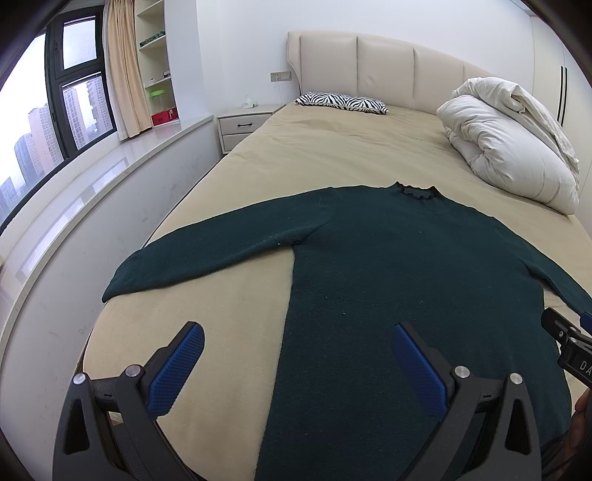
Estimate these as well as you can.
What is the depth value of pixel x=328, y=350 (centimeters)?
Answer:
21.0 centimeters
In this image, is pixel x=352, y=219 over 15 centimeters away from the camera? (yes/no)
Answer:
yes
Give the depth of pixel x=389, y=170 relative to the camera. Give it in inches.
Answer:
20.1 inches
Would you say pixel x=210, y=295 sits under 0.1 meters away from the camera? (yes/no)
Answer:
no
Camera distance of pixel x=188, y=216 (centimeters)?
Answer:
39.6 centimeters
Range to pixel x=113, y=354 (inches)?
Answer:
7.9 inches
